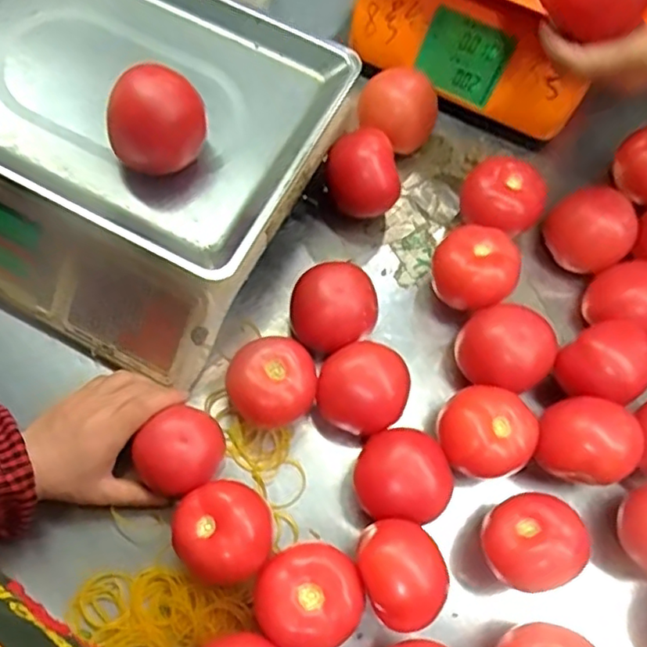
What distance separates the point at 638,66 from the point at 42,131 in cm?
44.7

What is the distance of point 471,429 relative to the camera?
48.3 cm

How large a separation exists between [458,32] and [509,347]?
0.318 m

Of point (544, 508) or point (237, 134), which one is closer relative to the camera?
point (544, 508)

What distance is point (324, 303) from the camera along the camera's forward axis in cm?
51.4

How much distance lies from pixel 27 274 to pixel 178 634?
33.6 centimetres

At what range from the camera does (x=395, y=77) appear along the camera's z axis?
2.037ft

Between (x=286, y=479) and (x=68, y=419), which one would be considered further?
(x=286, y=479)

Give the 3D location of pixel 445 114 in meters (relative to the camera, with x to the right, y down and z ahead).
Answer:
(0.120, -0.208, 0.671)

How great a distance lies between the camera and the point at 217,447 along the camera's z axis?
0.472 meters

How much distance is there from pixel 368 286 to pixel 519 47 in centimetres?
27.7

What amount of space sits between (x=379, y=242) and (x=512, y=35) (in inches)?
8.57

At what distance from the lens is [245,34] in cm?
55.9

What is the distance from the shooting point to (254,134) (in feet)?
1.693

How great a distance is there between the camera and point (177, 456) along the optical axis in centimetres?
44.3

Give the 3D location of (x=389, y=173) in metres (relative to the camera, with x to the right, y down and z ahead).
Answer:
(0.056, -0.130, 0.571)

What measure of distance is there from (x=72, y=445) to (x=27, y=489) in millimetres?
46

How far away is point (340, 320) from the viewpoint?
511 millimetres

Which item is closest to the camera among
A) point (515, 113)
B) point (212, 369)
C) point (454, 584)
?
point (454, 584)

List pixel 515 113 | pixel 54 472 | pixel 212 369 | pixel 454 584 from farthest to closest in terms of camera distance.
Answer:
pixel 515 113
pixel 212 369
pixel 454 584
pixel 54 472

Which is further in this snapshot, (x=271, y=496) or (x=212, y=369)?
(x=212, y=369)

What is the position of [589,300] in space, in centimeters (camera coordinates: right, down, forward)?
(23.3, -1.6, 57.8)

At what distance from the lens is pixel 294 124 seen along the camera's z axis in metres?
0.522
